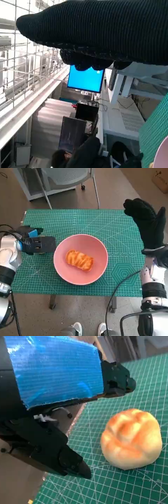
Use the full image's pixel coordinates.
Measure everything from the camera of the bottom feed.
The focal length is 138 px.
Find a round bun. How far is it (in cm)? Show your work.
Pixel: (132, 438)
Edge pixels: (100, 444), (160, 434)
Size in the image = √((160 − 100)² + (444 − 434)²) = 61 px
Real size ≈ 7.2 cm
Distance = focal length × real size / size in the image = 138 × 7.2 / 61 = 16.3 cm
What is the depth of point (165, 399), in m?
0.215
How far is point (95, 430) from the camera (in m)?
0.241
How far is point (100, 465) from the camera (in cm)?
19.3
